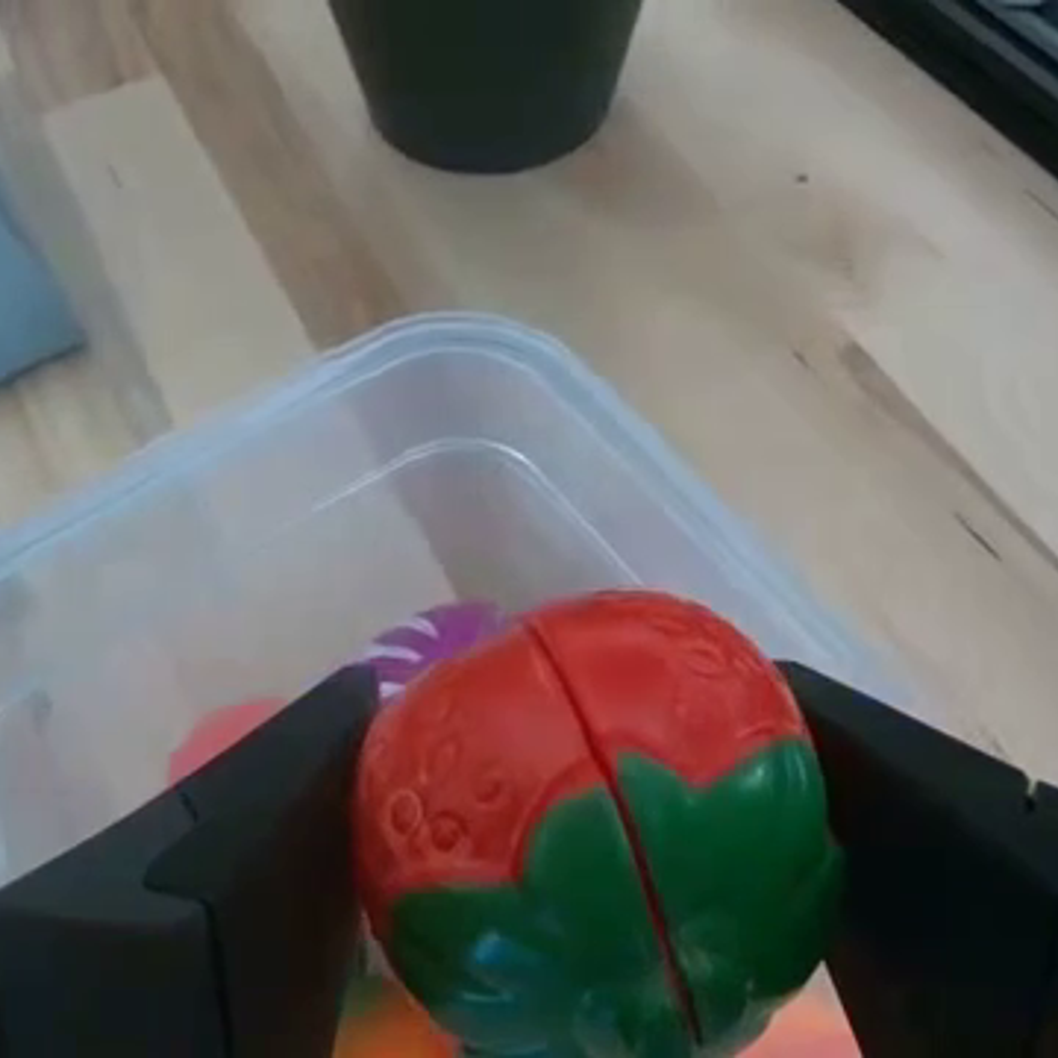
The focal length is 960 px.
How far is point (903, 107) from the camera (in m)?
0.310
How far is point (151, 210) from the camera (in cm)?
29.7
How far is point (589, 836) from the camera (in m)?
0.073
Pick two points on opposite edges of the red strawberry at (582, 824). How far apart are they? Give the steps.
Physical span ≈ 4.0 cm
Edge pixels: (354, 824), (827, 824)
Span in the image = 827 - 354 = 473 px
